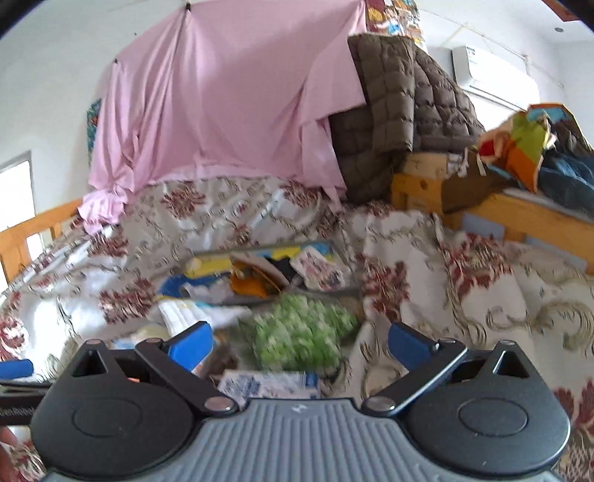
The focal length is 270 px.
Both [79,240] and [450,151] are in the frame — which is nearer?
[79,240]

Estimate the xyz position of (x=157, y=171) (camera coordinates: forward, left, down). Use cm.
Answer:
(101.6, 60.9, -36.7)

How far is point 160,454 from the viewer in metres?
0.036

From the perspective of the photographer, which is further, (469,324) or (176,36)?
(176,36)

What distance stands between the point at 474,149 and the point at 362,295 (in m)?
0.400

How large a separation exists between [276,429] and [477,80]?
5.952 feet

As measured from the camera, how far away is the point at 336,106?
817 millimetres

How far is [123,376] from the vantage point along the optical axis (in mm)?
59

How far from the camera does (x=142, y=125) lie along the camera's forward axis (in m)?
0.974

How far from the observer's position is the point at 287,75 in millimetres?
1029

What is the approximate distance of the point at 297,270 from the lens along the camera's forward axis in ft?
1.514

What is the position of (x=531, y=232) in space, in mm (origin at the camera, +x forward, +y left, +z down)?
(346, -392, -43)

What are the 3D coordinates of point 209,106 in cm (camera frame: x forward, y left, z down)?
(100.2, 39.1, -64.3)

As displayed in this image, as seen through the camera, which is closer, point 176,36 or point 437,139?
point 437,139

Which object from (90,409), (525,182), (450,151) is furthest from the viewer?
(450,151)

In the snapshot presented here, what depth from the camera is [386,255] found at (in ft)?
1.779

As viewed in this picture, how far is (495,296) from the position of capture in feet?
0.894

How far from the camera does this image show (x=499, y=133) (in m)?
0.401

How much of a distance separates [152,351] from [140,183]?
1123 mm

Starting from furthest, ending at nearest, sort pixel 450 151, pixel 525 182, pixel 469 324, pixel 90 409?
pixel 450 151 → pixel 525 182 → pixel 469 324 → pixel 90 409

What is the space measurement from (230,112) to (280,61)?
1.115ft

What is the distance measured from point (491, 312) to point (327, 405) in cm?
30.2

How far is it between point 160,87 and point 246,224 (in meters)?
0.854
